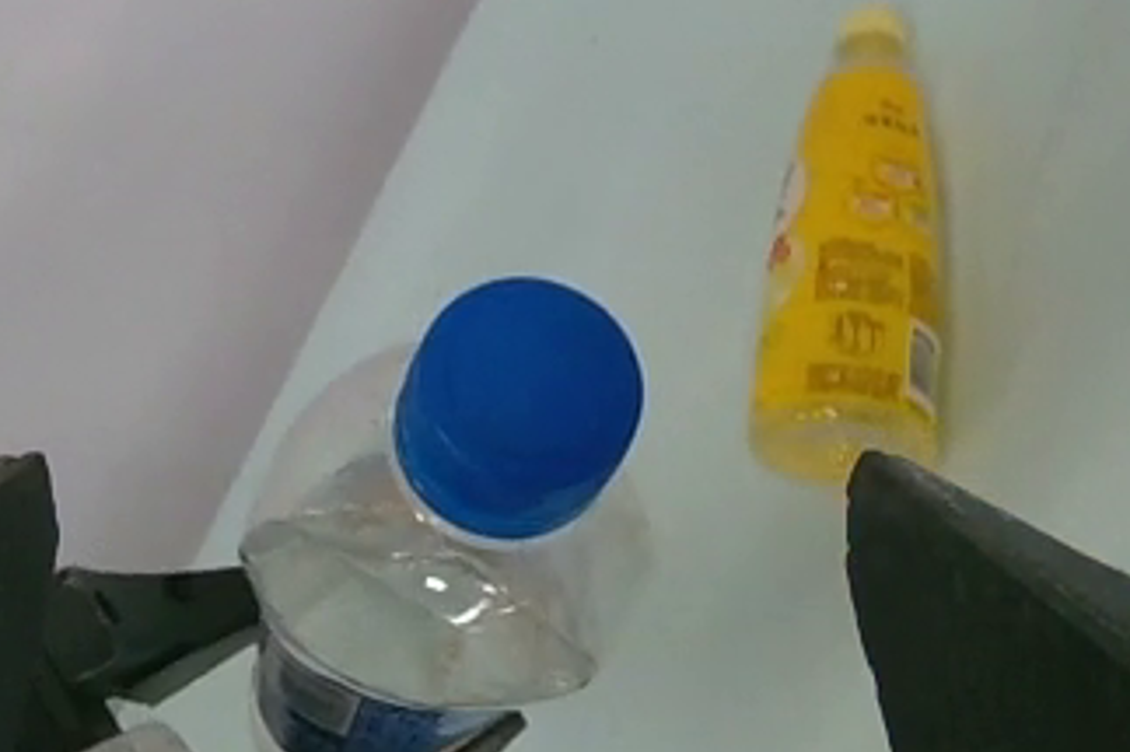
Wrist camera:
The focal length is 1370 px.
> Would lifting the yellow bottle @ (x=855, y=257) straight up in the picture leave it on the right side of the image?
yes
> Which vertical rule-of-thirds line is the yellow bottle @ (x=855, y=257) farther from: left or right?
left
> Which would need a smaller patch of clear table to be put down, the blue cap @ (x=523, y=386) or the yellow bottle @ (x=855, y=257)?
the blue cap
